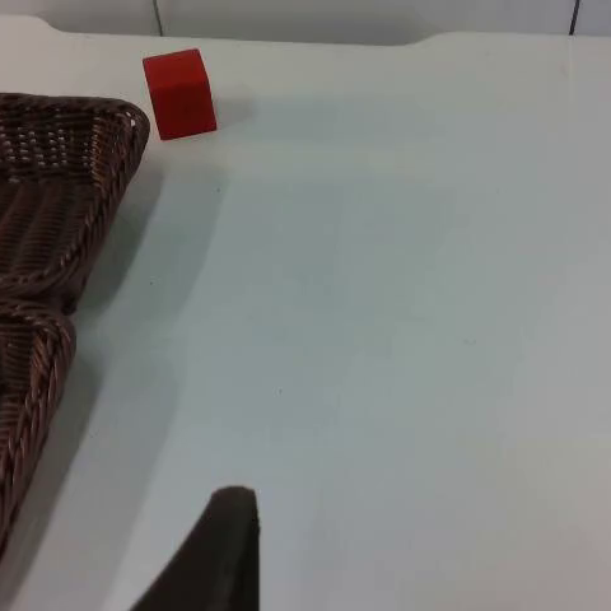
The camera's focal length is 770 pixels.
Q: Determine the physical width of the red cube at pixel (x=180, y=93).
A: 4.9 centimetres.
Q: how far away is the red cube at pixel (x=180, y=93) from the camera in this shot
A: 62.6 centimetres.
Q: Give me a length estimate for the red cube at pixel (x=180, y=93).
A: 6.9 centimetres.
